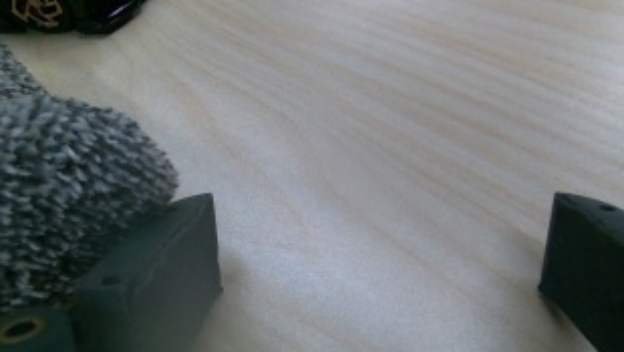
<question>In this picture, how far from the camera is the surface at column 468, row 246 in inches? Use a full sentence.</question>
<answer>The picture puts the surface at column 468, row 246 at a depth of 4.1 in.</answer>
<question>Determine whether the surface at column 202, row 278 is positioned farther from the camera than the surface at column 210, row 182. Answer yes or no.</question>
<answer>no</answer>
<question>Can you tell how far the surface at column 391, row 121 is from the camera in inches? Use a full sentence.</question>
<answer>From the viewpoint of this photo, the surface at column 391, row 121 is 4.9 in away.</answer>
